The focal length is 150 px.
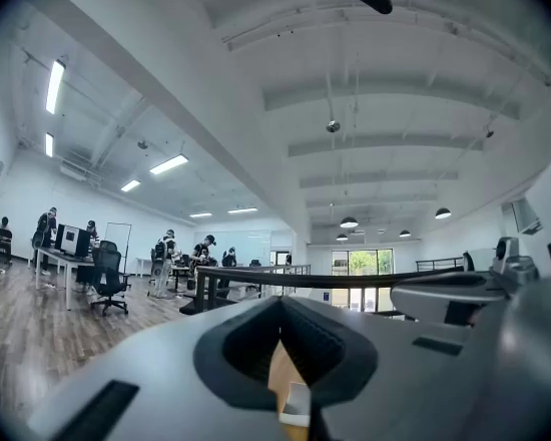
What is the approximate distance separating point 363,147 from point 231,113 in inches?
112.20

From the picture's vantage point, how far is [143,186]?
434.4 centimetres

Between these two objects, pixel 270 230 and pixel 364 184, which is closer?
pixel 364 184

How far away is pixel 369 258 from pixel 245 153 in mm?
6028

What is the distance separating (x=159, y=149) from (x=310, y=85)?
3550 millimetres

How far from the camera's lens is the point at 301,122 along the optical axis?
8.761ft

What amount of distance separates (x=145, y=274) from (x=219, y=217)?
12.219 feet

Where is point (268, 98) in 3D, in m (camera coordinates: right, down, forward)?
(-0.112, -2.047, 2.140)

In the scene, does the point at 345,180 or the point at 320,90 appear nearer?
the point at 320,90

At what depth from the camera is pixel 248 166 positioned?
184.5 cm

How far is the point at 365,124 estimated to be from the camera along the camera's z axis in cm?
251.6

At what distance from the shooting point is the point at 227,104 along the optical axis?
136.4 cm

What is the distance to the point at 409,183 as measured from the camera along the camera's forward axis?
398.3 centimetres

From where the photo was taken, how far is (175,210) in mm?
5629

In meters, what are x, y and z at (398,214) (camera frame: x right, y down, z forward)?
(5.308, -0.235, 5.507)

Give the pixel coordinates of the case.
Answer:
(296,405)

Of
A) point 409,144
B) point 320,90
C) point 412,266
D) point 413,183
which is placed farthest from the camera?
point 412,266

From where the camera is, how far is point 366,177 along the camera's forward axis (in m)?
4.077
